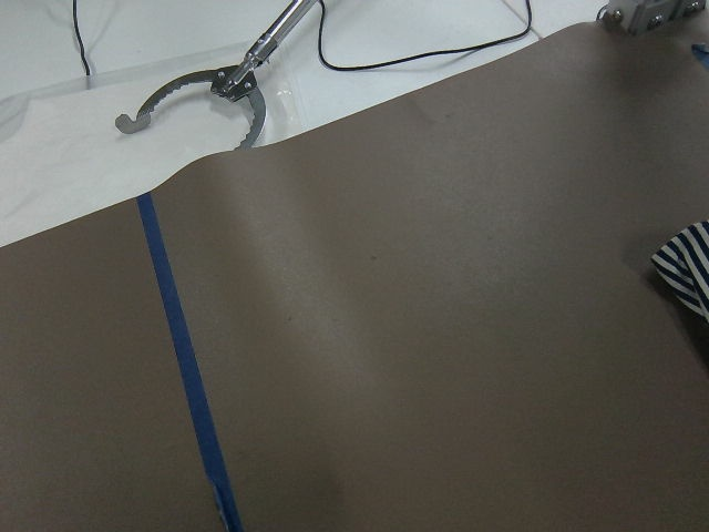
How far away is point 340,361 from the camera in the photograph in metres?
0.279

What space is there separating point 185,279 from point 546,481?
0.226 m

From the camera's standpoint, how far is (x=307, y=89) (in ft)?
1.786

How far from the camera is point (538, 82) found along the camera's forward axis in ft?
1.204

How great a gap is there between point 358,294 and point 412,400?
0.225 ft

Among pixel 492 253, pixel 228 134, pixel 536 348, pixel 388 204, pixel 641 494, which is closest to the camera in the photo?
pixel 641 494

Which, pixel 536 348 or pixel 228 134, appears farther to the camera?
pixel 228 134

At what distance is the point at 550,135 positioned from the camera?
13.47 inches

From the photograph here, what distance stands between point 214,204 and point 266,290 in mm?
77

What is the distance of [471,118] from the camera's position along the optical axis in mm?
357

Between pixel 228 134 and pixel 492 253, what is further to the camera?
pixel 228 134

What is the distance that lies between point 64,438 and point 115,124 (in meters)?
0.358

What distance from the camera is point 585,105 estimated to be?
352 millimetres

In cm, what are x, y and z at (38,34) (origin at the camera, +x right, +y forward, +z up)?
(-39.5, 63.8, 29.2)

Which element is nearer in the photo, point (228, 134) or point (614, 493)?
point (614, 493)

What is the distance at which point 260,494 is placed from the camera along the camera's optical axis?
24.9 centimetres

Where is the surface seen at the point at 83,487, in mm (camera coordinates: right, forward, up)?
(-137, 259, -110)

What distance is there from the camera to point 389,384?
10.63 inches

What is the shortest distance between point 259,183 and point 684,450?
28.1 centimetres

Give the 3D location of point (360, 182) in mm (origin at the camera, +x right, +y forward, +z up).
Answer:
(4, 339, 57)

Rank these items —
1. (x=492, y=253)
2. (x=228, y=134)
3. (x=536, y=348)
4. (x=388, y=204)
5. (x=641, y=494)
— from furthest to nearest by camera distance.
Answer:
(x=228, y=134), (x=388, y=204), (x=492, y=253), (x=536, y=348), (x=641, y=494)

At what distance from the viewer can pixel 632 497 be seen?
23.3cm

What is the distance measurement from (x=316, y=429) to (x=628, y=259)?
197mm
